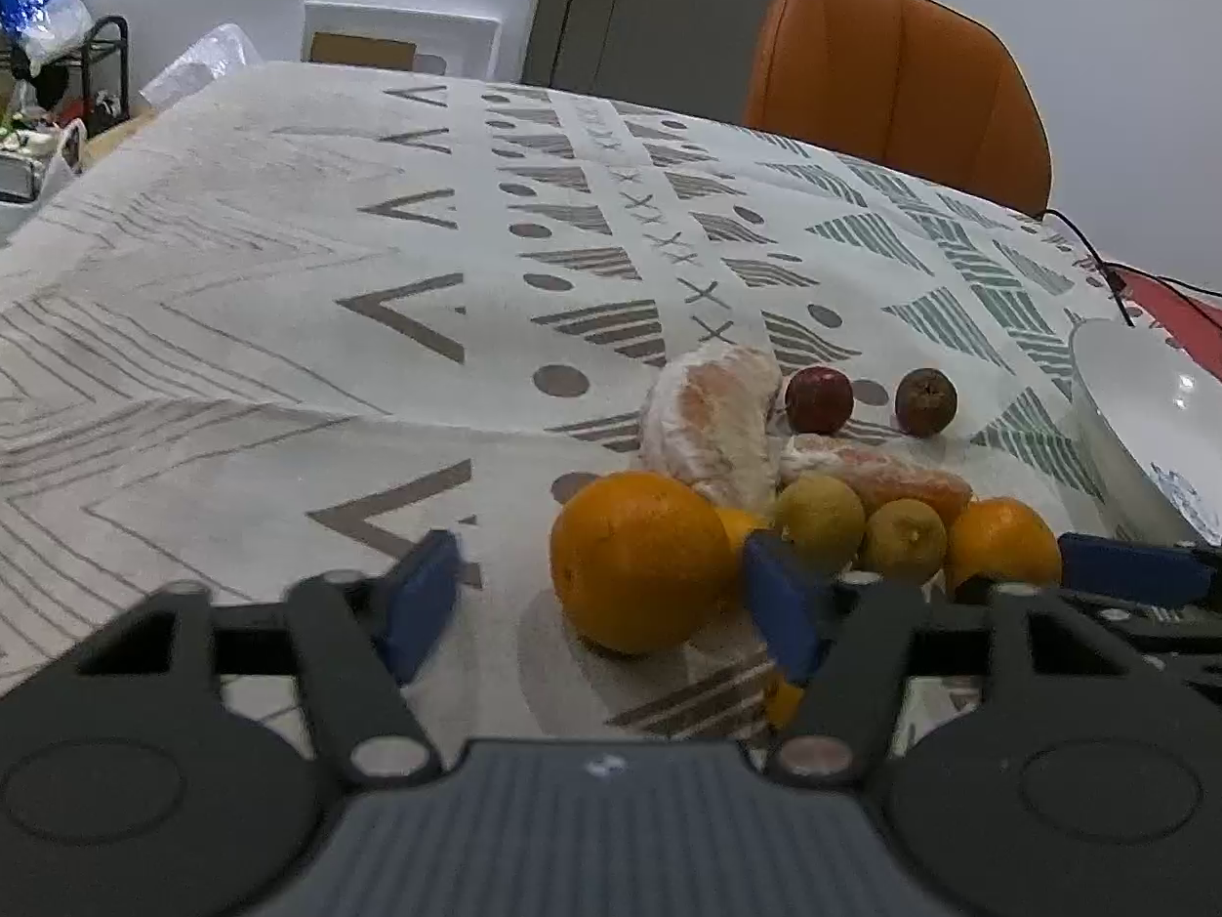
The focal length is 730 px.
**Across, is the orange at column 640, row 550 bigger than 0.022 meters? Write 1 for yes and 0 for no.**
1

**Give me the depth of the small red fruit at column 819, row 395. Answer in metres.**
0.24 meters

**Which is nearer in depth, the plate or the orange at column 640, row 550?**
the orange

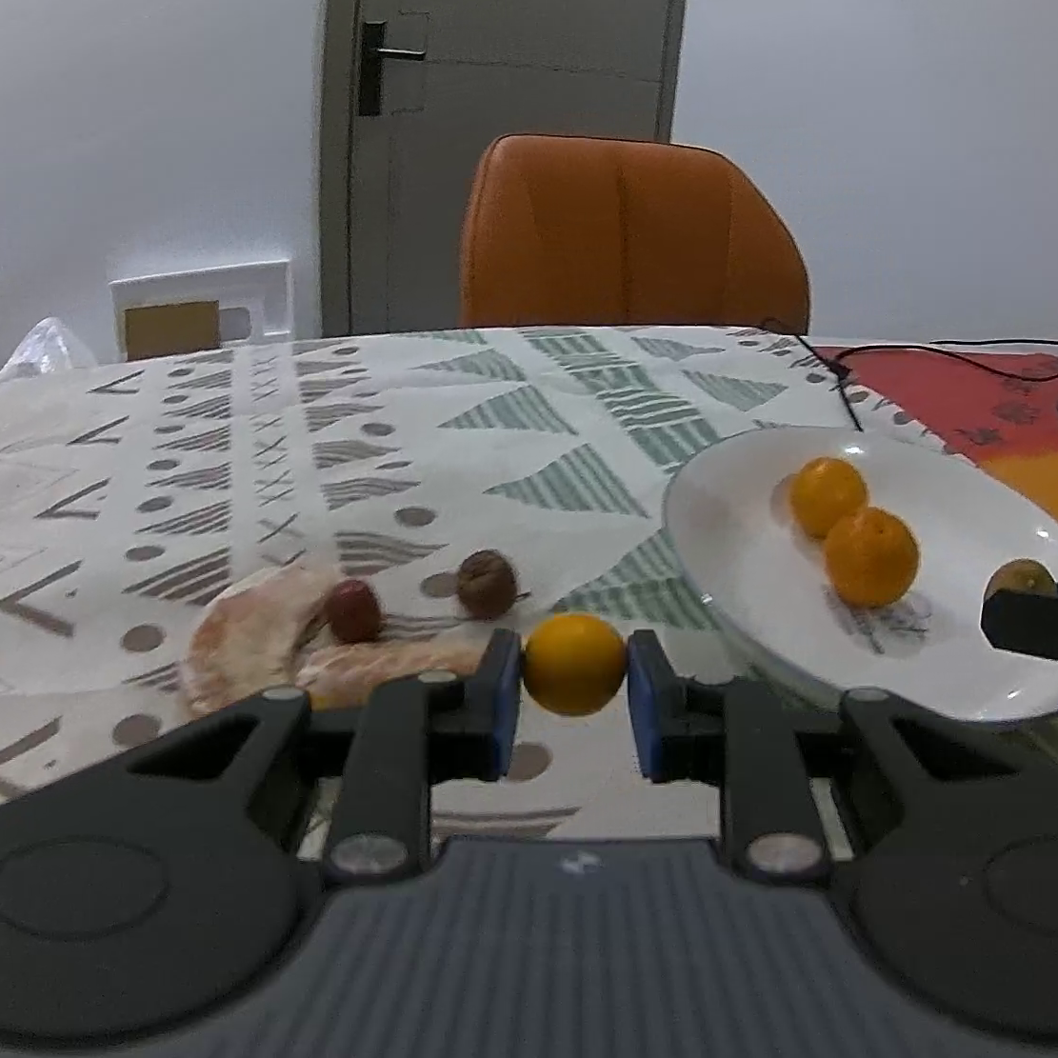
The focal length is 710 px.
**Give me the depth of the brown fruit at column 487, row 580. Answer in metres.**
0.26 meters

